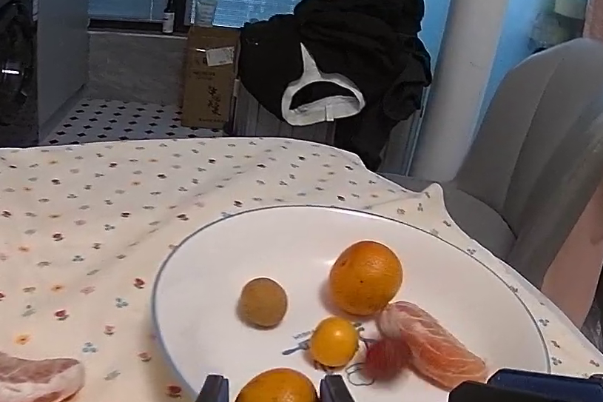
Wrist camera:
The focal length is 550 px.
Prompt: the small greenish-brown fruit at (264, 299) how wide
Use cm. Just the number.
Response: 2.6

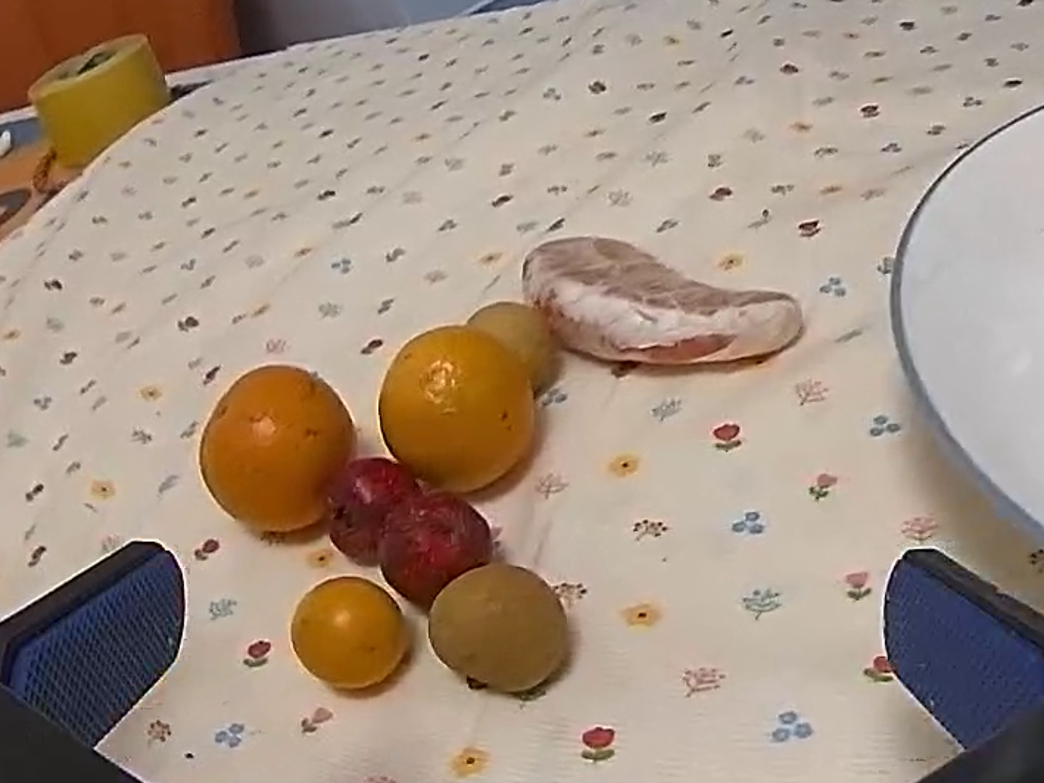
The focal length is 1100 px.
Prompt: the brown fruit at (499, 624) how wide
Use cm. Just the number.
Response: 2.8

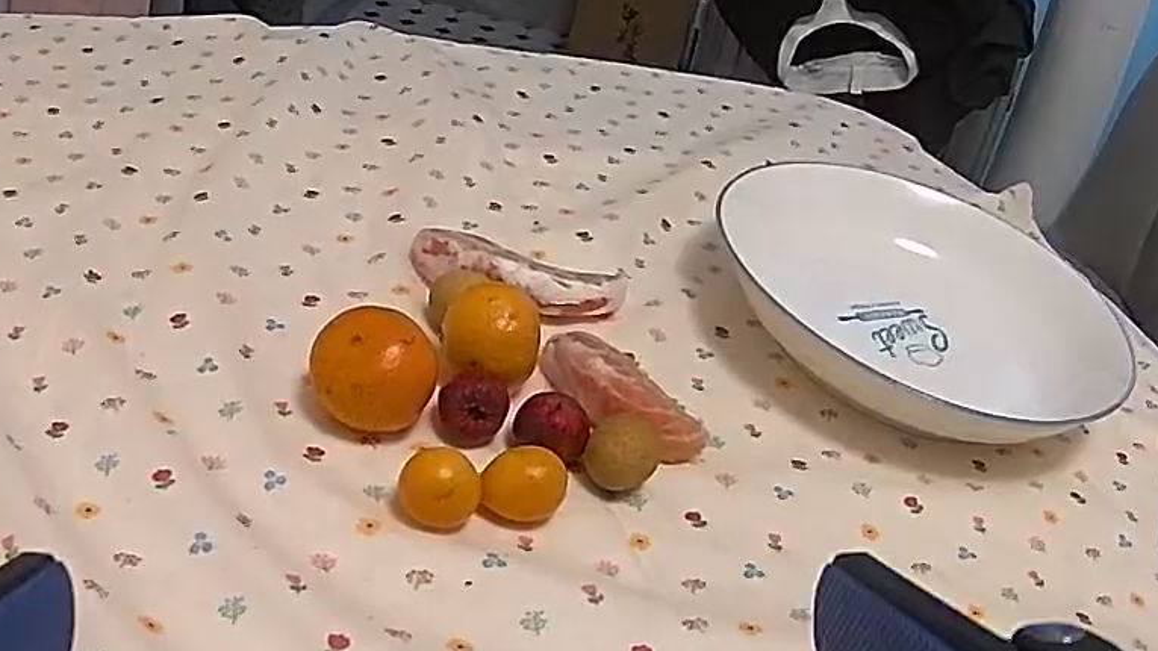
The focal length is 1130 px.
Prompt: the small round orange citrus fruit at (371, 373) how wide
Use cm. Just the number.
Response: 4.2

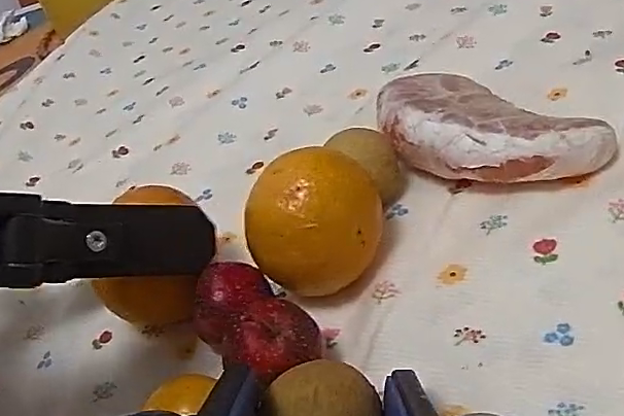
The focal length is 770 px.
Prompt: the big orange at (310, 206) how wide
Use cm. Just the number.
Response: 3.8

